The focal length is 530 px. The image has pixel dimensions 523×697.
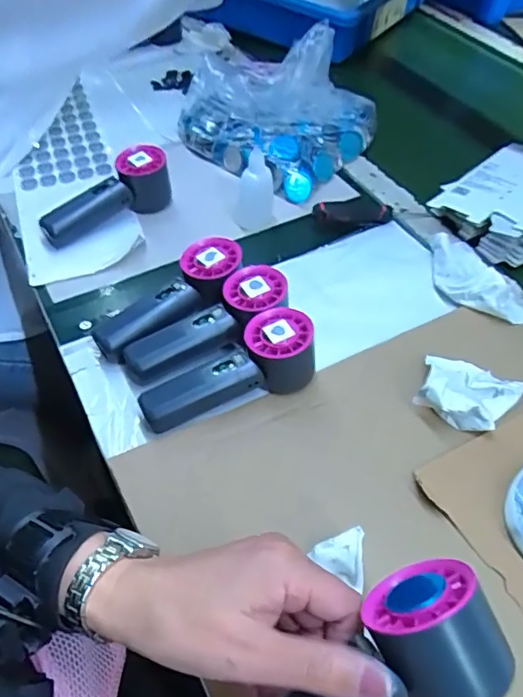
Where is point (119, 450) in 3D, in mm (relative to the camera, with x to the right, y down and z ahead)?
(-116, 86, 425)

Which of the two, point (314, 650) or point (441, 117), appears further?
point (441, 117)

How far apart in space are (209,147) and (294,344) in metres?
0.386

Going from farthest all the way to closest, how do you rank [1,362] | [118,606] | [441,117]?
[441,117] > [1,362] > [118,606]

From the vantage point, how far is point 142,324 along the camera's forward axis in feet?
1.580

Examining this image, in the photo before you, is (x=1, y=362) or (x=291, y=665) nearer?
(x=291, y=665)

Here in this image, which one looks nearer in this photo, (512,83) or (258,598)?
(258,598)

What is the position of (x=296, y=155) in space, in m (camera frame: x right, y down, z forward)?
(0.042, -0.226, 0.683)

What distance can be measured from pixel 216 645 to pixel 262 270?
1.113 ft

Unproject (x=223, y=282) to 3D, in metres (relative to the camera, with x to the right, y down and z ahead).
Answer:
(-0.035, -0.055, 0.496)

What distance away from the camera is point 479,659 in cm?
22.5

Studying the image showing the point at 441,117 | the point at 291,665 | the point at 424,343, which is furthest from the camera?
the point at 441,117

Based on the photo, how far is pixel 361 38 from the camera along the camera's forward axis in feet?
3.147

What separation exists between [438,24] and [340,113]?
19.16 inches

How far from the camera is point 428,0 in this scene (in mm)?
1145

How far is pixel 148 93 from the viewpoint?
2.816 feet

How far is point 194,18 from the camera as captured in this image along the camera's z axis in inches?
39.15

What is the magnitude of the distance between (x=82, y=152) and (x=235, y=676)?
0.690 metres

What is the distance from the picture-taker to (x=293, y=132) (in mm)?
717

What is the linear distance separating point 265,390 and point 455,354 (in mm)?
177

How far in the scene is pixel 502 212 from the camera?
0.607 m

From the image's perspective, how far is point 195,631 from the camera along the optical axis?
22.9 centimetres

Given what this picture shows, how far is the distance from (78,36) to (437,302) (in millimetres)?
606
